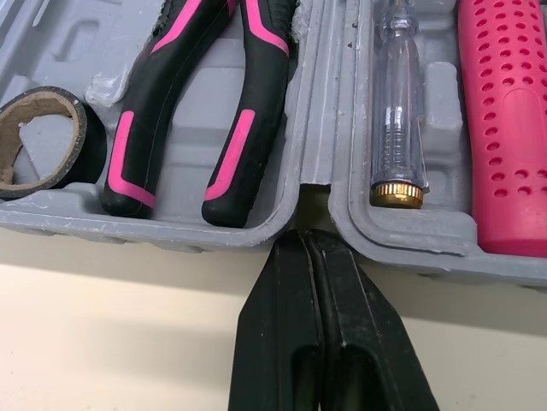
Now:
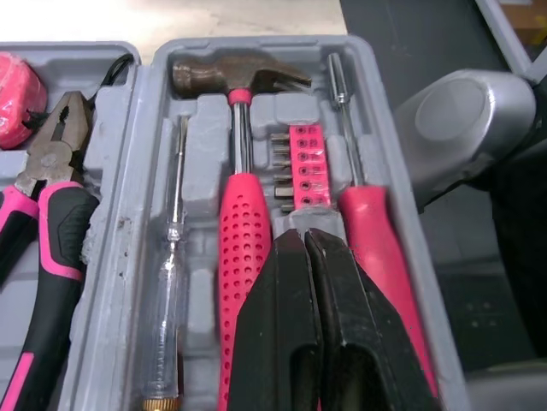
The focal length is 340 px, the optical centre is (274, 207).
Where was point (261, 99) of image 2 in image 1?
out of view
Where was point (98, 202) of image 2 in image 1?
out of view
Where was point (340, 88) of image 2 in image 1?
out of view
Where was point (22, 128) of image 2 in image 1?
out of view
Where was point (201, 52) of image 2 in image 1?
out of view
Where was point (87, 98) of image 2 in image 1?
out of view
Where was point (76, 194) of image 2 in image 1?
out of view
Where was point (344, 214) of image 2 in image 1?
out of view
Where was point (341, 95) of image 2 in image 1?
out of view
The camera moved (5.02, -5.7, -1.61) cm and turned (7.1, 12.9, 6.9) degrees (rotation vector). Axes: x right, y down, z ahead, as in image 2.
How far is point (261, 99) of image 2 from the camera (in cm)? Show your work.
Match in image 1: out of view, so can't triangulate
Depth ≈ 16.7 cm
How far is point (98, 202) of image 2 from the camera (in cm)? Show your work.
Match in image 1: out of view, so can't triangulate
Depth ≈ 14.1 cm
